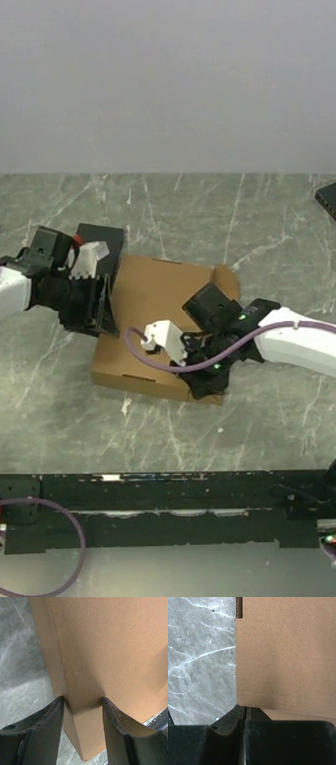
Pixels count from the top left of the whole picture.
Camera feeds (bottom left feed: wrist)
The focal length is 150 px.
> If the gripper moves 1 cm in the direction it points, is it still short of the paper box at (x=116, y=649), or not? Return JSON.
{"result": true}
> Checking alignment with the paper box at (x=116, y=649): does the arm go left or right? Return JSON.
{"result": "right"}
